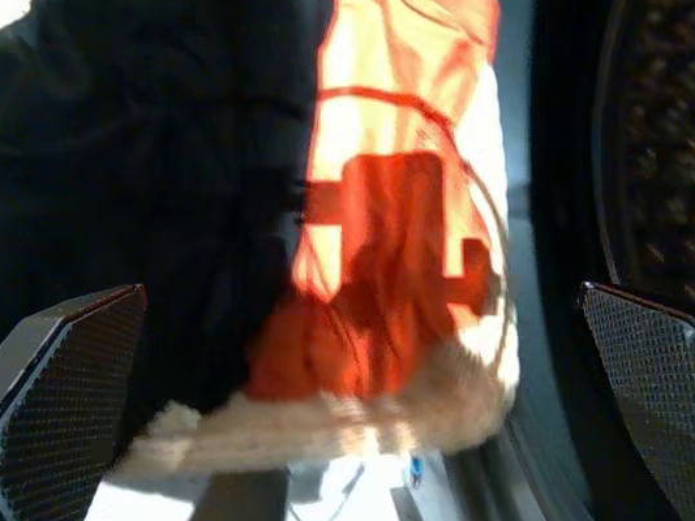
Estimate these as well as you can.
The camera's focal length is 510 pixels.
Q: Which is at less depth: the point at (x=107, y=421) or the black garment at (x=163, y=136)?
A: The point at (x=107, y=421)
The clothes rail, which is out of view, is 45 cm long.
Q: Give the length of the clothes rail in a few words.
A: 45 cm
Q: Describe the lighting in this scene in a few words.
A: Bright light with strong, dark shadows
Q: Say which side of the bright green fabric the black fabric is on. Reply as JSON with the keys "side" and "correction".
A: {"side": "left", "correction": "The bright fabric is orange, not green."}
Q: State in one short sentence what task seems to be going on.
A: The gripper seems to be reaching for or handling some clothing.
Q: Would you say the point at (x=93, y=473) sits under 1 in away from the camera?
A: Nope
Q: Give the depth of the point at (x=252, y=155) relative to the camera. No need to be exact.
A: Approximately 10 in
